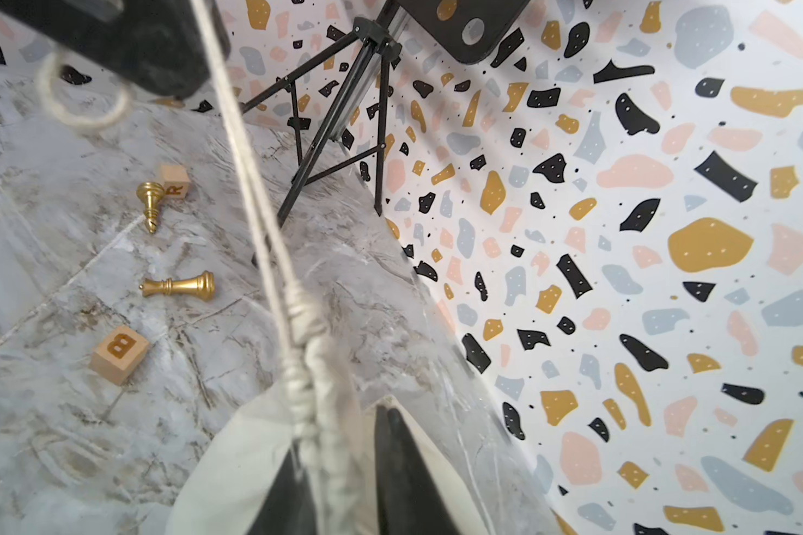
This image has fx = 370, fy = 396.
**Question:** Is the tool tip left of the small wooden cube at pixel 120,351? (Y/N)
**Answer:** N

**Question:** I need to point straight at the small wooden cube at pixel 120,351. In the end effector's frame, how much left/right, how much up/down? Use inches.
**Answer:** left by 7.8; down by 5.5

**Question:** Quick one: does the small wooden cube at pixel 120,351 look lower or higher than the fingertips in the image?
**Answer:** higher

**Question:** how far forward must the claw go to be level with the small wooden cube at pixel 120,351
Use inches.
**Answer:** 6.3

